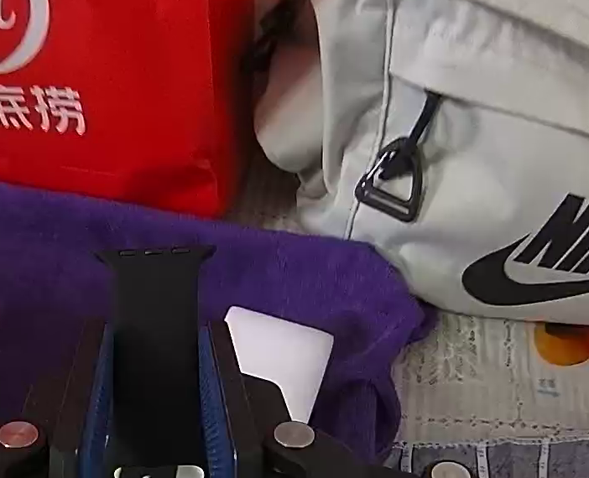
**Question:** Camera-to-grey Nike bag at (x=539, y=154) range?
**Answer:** approximately 216 mm

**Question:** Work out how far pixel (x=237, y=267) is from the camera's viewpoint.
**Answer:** approximately 263 mm

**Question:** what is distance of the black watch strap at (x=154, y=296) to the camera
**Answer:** approximately 115 mm

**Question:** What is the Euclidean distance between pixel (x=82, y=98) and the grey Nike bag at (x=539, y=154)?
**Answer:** approximately 217 mm

